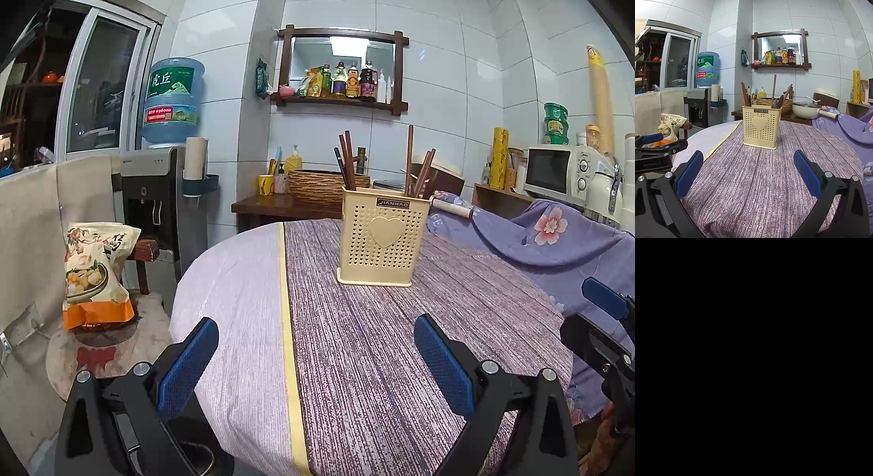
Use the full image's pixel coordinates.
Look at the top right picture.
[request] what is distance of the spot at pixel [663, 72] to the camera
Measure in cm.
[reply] Approximately 81.0 cm.
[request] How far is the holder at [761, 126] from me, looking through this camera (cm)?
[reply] 40.6 cm, roughly.
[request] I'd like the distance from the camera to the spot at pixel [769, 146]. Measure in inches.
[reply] Estimated at 16.4 in.
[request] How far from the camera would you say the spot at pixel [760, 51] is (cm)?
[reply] It's roughly 136.0 cm from the lens.
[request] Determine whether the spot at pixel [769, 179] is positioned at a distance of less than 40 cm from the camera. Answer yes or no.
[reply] Yes
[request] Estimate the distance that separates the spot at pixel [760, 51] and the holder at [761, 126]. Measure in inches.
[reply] 53.2 in or so.
